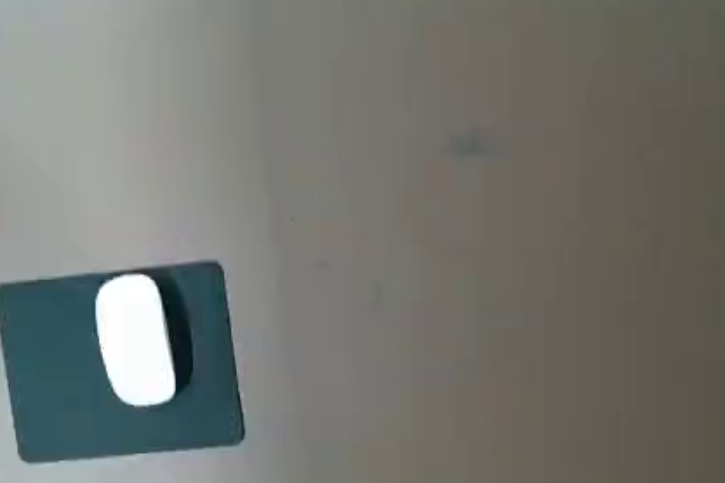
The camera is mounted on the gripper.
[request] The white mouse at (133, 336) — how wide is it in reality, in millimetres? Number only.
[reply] 62
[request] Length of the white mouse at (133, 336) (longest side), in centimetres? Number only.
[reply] 11.5
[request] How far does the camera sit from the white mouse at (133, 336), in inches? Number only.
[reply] 22.9
